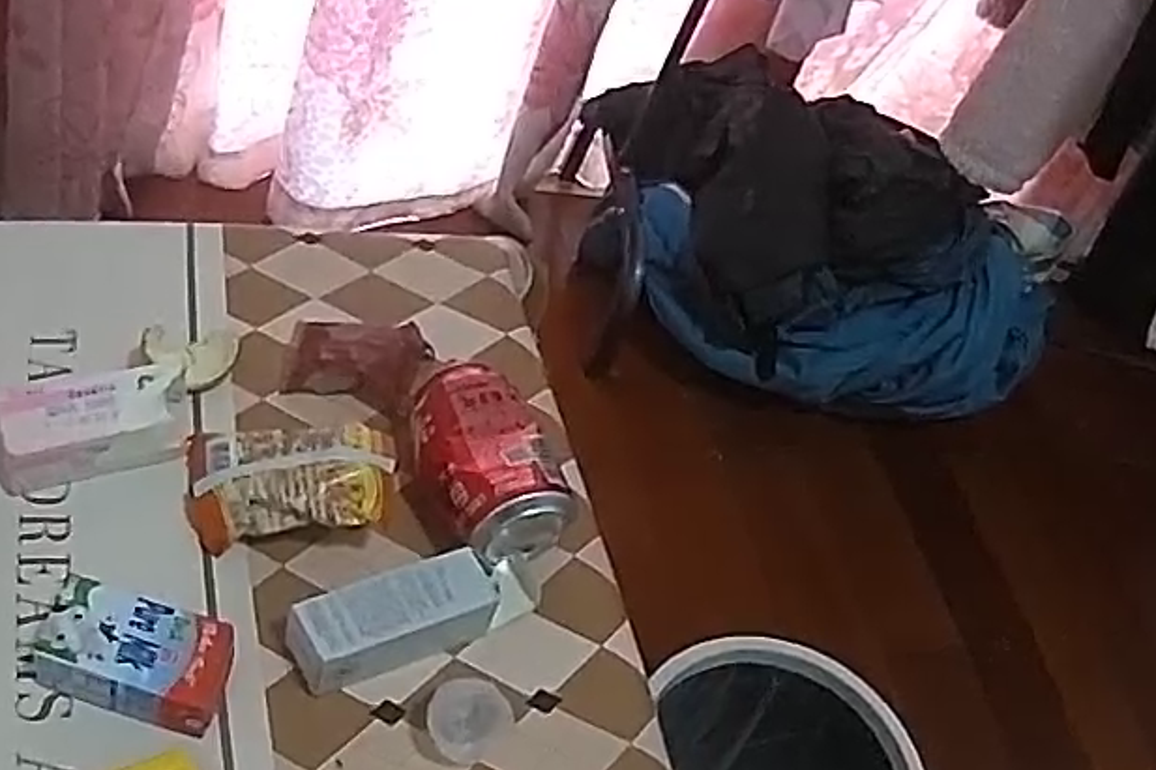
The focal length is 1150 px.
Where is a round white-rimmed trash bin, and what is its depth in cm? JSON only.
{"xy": [799, 769], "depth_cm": 91.1}
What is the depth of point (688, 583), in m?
1.23
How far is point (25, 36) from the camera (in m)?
0.98
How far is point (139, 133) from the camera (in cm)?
126.0
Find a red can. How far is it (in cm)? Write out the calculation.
Pixel: (497, 489)
Endpoints: (438, 368), (525, 555)
Size in pixels = √((525 − 438)² + (555 − 368)²) = 206 px
Physical size ≈ 11.3 cm
Depth = focal length × physical size / size in pixels = 1150 × 11.3 / 206 = 63.1 cm
